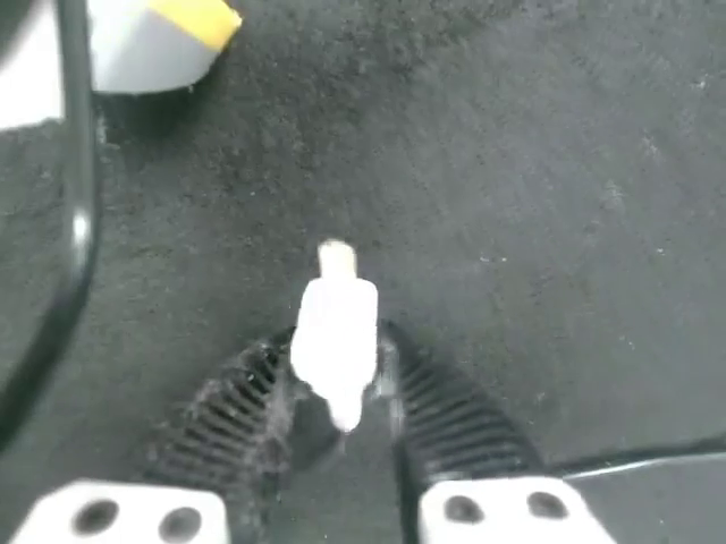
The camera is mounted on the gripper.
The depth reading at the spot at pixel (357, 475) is 18.2 cm.
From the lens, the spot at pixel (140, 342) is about 16.2 cm away.
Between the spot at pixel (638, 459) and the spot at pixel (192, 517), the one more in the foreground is the spot at pixel (192, 517).
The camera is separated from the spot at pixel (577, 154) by 17.5 cm.
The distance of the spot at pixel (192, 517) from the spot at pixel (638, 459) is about 18.9 cm.
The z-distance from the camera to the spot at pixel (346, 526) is 18.5 cm.
